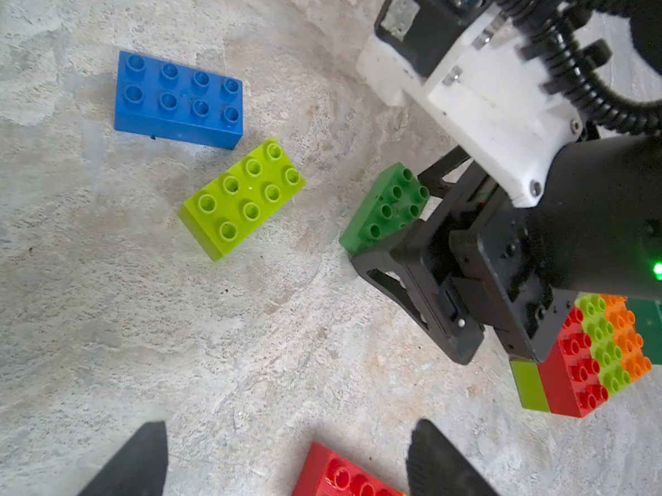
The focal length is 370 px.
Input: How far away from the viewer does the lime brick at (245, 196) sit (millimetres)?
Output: roughly 190mm
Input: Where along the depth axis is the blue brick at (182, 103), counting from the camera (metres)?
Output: roughly 0.19m
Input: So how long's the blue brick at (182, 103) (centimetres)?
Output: roughly 6cm
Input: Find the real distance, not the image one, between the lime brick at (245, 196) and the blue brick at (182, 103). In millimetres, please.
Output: roughly 54mm
